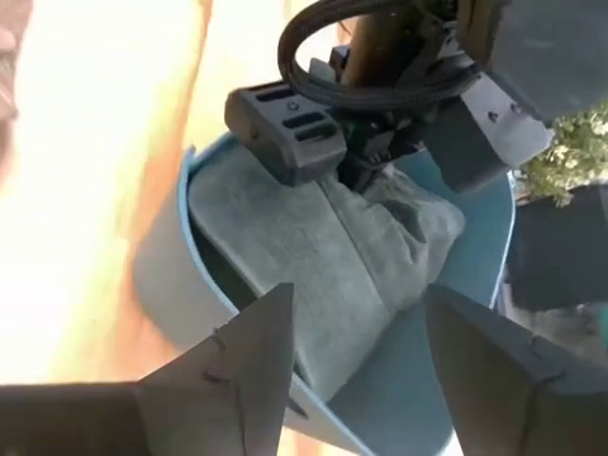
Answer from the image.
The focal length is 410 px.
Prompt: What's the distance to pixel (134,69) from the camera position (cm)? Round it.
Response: About 28 centimeters from the camera.

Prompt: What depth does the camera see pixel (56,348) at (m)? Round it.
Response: Depth: 0.21 meters.

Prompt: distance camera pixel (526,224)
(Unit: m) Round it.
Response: Estimated at 2.06 meters.

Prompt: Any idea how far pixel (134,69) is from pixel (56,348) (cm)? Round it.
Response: Close to 18 centimeters.

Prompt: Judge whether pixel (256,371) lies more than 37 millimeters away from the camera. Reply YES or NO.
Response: YES

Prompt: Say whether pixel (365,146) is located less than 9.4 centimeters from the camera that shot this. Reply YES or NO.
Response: NO

